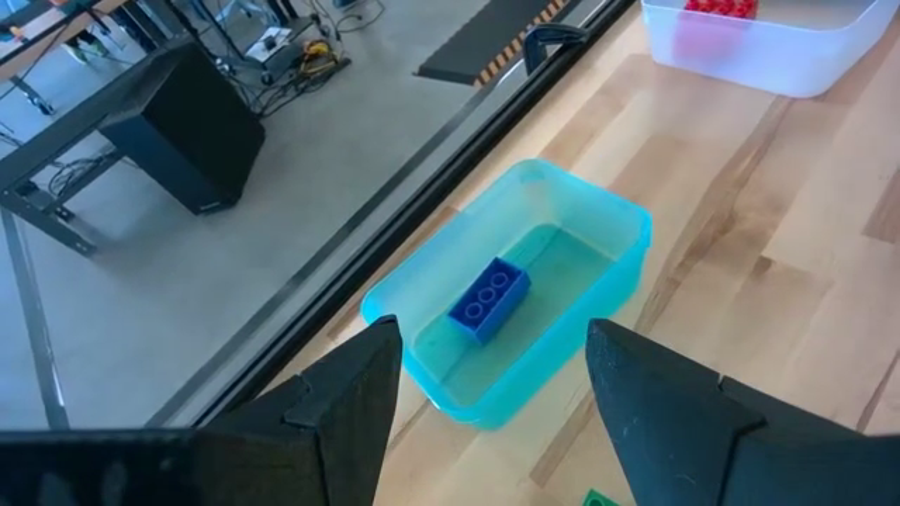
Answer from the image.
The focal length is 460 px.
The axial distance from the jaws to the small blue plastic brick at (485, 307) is 8.7 inches.
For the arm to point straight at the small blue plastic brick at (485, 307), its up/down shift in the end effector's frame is 4.0 inches down.
